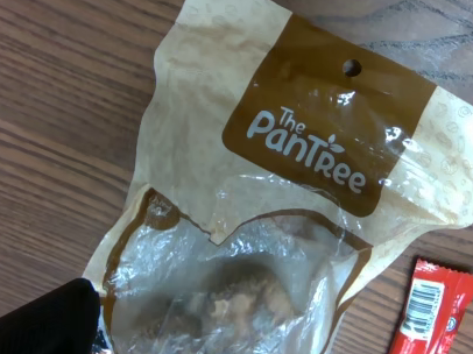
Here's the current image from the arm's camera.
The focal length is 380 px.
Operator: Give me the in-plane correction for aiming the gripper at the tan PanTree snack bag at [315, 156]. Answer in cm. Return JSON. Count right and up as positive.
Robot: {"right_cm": 1.1, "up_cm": 0.8}
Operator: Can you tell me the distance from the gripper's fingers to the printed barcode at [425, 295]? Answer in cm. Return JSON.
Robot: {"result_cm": 12.0}
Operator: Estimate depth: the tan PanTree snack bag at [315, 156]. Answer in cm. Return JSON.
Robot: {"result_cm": 15.4}
